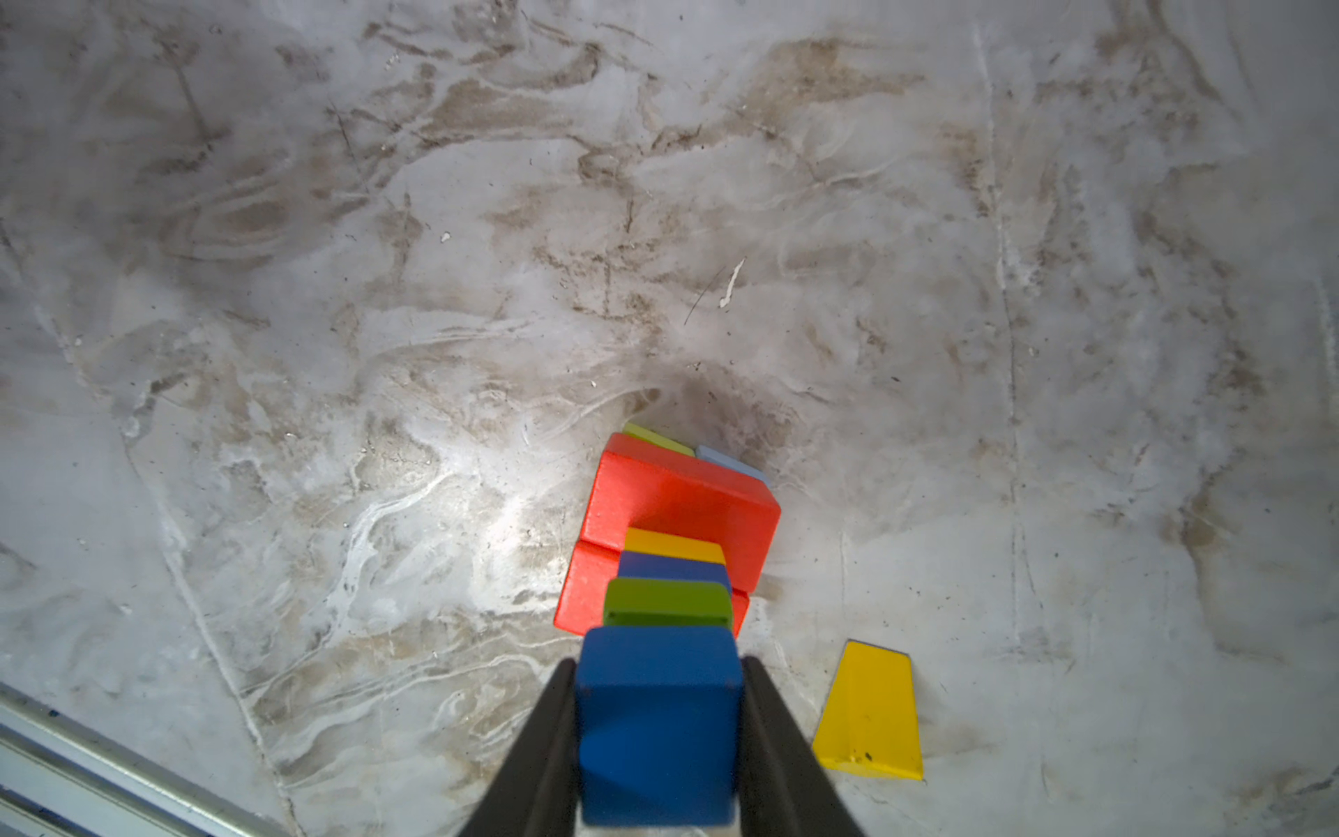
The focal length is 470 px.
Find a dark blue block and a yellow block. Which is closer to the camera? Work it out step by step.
Dark blue block: at (639, 565), depth ≈ 12.5 cm
Yellow block: at (867, 742), depth ≈ 18.3 cm
Depths: 12.5 < 18.3
Closer to the camera: dark blue block
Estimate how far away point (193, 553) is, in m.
0.201
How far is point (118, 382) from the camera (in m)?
0.190
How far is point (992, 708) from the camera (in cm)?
20.7
